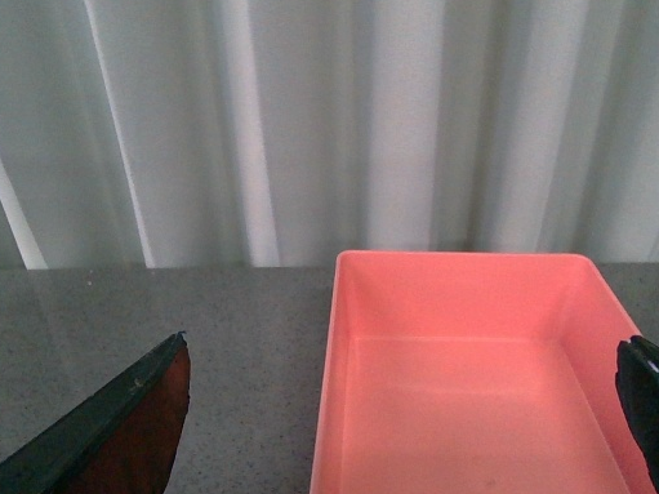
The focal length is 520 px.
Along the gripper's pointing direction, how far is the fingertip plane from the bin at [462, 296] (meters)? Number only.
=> 0.348
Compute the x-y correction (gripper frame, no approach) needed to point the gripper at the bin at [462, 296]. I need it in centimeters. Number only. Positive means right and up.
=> [+10.3, -24.8]
